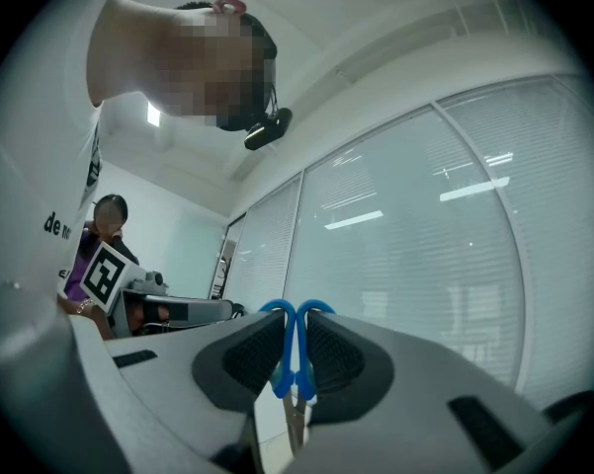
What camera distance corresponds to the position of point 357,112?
959 millimetres

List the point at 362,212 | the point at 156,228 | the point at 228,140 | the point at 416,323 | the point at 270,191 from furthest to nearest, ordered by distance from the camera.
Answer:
the point at 228,140
the point at 156,228
the point at 270,191
the point at 362,212
the point at 416,323

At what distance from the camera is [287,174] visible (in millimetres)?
1412

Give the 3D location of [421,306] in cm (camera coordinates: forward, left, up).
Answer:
(37.5, -40.2, -22.1)

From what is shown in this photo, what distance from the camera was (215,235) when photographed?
2383mm

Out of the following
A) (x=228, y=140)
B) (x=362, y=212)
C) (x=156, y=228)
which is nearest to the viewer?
(x=362, y=212)

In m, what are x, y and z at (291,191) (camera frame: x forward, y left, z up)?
(1.249, 0.050, 0.392)

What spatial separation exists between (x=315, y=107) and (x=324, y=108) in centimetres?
24.2

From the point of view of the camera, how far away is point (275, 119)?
22.9 cm

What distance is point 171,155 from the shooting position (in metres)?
2.02

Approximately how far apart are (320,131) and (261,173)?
110.2 cm

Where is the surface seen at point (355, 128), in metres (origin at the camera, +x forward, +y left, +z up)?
(0.909, -0.417, 0.776)

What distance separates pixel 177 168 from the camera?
2.10m

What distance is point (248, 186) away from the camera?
233.5cm

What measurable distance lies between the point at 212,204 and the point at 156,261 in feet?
4.28

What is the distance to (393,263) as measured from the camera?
498mm

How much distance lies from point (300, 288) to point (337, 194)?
1.890 feet

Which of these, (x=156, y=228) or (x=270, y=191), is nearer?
(x=270, y=191)

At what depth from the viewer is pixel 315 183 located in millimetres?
1038

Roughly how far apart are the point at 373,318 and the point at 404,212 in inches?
16.73

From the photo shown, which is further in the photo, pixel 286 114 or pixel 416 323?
pixel 416 323

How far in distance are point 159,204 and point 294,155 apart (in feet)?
7.13

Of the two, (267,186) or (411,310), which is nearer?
(411,310)
